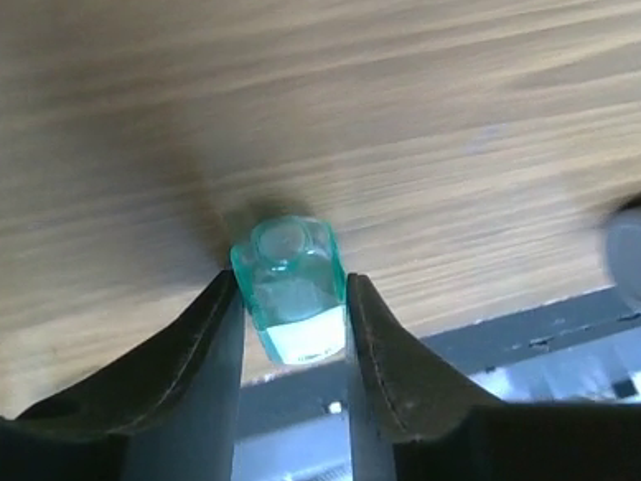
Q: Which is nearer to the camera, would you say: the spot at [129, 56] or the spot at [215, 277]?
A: the spot at [129, 56]
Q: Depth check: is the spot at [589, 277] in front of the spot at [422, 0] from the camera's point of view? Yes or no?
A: no
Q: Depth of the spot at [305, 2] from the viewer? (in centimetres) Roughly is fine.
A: 8cm
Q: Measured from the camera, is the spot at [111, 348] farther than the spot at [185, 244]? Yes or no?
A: yes
